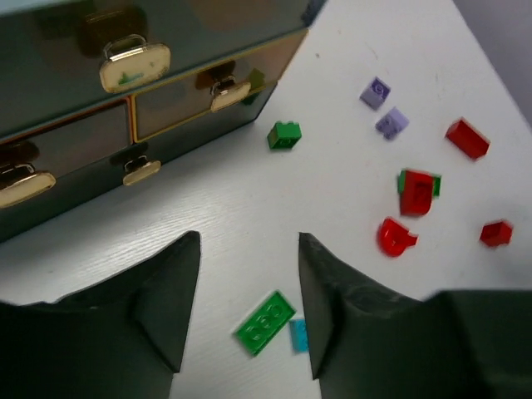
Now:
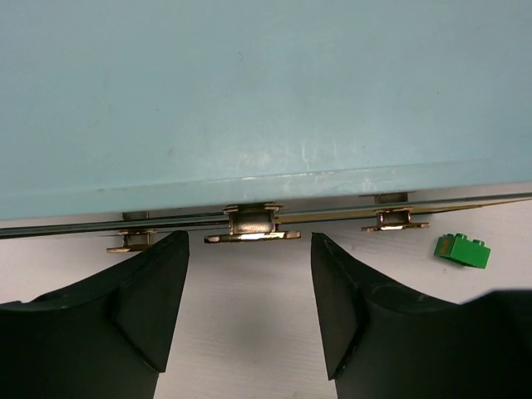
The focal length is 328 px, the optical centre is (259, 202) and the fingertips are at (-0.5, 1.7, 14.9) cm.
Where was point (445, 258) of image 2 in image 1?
[278, 148]
